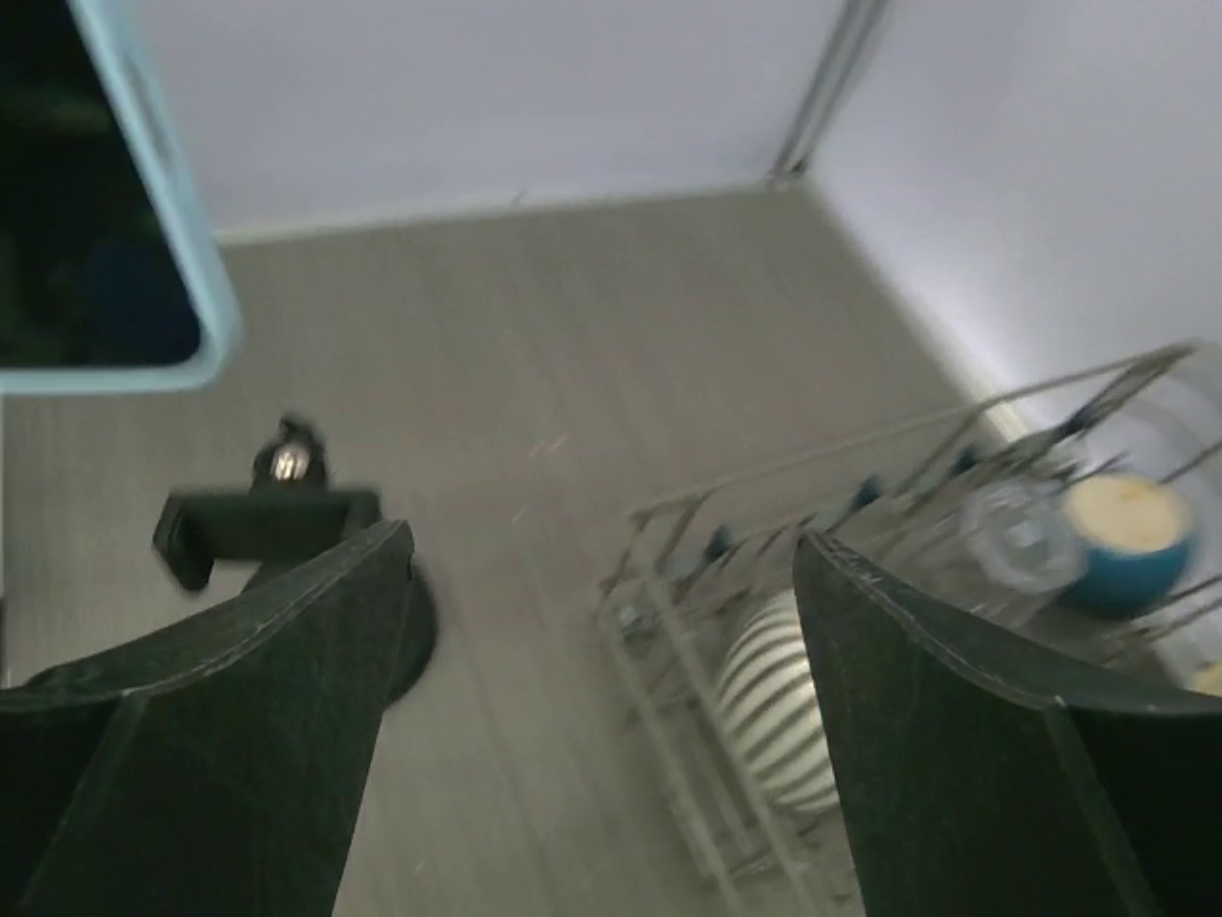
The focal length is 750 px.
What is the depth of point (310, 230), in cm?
59.8
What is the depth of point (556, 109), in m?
0.676
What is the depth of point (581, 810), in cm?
40.1
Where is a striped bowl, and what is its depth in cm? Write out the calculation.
Pixel: (766, 686)
Opposite edges: (750, 620), (791, 811)
Span in the image = √((791 - 750)² + (811 - 620)²) = 195 px
True span ≈ 8.9 cm
Depth = focal length × true span / span in the image = 750 × 8.9 / 195 = 34.2 cm
